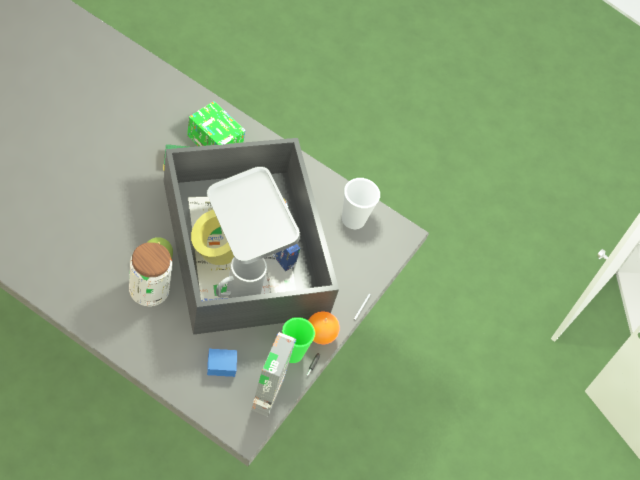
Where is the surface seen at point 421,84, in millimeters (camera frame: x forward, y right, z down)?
(3679, 331, -507)

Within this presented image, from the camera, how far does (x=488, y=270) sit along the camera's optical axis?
3324 millimetres

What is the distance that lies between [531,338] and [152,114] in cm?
127.8

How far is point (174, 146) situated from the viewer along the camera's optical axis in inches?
102.40

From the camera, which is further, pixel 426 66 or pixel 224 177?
pixel 426 66

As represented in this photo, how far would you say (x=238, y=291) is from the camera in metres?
2.385

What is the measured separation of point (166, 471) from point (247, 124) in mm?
894

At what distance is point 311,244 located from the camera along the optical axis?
249.4 centimetres

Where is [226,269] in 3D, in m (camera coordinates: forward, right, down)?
(2.474, -0.205, 0.065)

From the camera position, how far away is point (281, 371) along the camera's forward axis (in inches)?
84.80

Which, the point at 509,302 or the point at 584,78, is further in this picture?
the point at 584,78

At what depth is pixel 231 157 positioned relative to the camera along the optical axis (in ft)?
8.339

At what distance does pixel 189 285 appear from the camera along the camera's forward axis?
2.351 m

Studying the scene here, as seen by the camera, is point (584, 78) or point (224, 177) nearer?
point (224, 177)

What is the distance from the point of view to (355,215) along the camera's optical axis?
2.532 m

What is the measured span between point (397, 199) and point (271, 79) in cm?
57.7

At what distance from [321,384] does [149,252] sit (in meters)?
0.880
